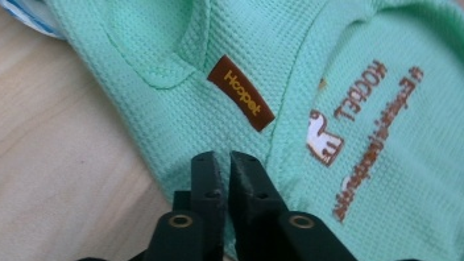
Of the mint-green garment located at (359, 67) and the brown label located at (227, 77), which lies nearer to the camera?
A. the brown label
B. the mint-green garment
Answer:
A
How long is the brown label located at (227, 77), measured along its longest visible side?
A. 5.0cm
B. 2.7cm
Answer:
B
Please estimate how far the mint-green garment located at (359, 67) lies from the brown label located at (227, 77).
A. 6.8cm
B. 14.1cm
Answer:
A
